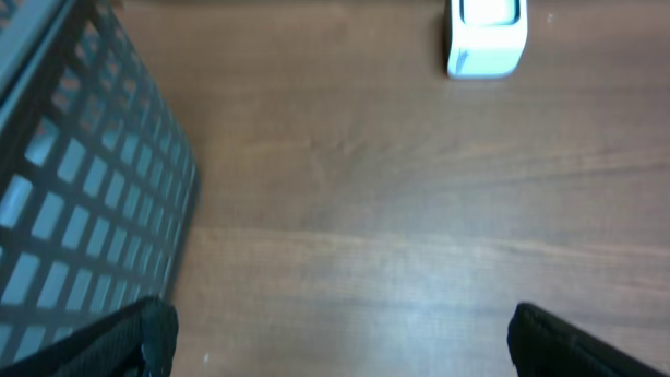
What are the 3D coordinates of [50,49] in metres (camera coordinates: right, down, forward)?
(-0.150, -0.073, 0.187)

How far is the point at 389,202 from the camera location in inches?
16.33

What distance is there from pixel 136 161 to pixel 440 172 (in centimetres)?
31.8

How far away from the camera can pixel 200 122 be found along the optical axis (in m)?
0.481

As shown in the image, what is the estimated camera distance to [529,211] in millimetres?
398

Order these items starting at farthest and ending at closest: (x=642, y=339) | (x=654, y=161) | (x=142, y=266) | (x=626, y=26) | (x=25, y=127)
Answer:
(x=626, y=26) > (x=654, y=161) > (x=642, y=339) > (x=142, y=266) > (x=25, y=127)

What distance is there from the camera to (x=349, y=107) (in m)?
0.473

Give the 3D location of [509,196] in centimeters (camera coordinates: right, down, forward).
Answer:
(20.1, 0.9, 40.7)

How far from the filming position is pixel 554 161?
1.379 ft

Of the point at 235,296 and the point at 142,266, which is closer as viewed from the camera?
the point at 142,266

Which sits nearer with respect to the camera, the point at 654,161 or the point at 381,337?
the point at 381,337

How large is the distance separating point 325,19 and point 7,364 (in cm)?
52.7

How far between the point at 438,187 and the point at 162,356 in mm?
368

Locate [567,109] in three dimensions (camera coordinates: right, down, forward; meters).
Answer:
(0.297, -0.100, 0.448)

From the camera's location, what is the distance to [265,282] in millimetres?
388

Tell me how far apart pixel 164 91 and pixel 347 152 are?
0.285 metres

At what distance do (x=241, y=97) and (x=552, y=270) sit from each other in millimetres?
436

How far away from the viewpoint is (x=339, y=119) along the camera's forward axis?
1.533ft

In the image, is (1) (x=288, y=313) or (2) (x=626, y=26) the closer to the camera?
(1) (x=288, y=313)

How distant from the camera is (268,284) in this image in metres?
0.386

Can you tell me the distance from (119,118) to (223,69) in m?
0.286

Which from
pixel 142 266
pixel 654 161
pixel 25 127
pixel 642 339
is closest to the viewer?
pixel 25 127

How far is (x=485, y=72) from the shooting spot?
0.468 metres
